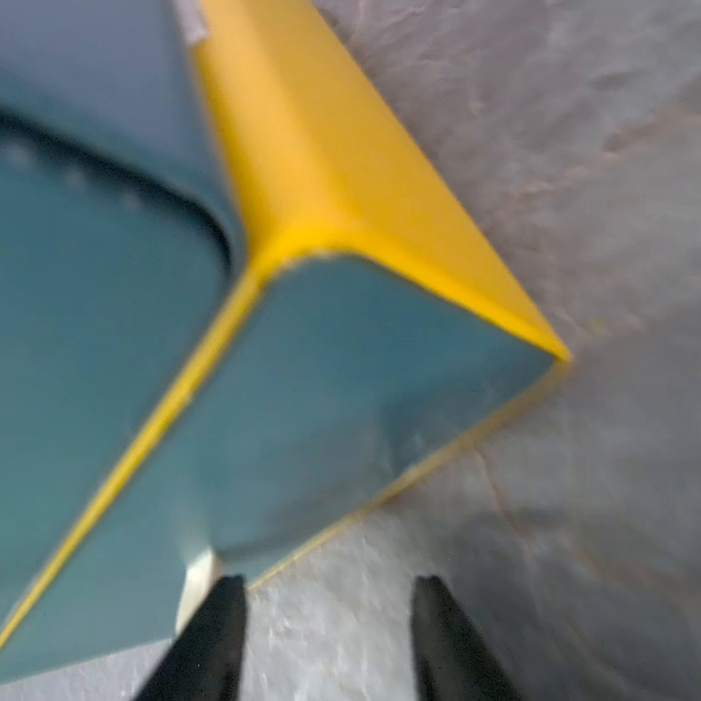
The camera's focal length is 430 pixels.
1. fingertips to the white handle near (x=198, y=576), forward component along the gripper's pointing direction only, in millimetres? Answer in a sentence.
In the gripper's forward direction, the gap from the tips to the white handle near (x=198, y=576) measures 8 mm.
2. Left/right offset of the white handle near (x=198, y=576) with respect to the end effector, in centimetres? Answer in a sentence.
The sideways correction needed to align the end effector with the white handle near (x=198, y=576) is 3.1 cm left.
